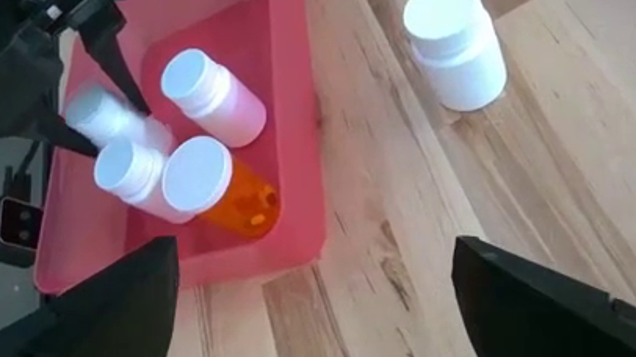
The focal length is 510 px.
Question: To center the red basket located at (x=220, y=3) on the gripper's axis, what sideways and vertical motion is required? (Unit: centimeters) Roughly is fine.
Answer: Left by 6 cm, up by 4 cm

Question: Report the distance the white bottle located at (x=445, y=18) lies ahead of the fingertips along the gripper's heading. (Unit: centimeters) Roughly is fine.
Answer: Approximately 15 cm

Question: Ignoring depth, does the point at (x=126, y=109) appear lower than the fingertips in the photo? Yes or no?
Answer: No

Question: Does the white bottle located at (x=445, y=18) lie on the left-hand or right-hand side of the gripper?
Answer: Right

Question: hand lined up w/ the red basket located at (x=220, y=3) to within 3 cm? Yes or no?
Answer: No

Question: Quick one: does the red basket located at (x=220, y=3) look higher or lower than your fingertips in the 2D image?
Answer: Higher

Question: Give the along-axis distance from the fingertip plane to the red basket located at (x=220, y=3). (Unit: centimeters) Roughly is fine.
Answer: Approximately 36 cm

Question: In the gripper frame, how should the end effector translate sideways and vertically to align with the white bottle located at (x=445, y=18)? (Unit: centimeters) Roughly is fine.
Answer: Right by 7 cm, up by 4 cm

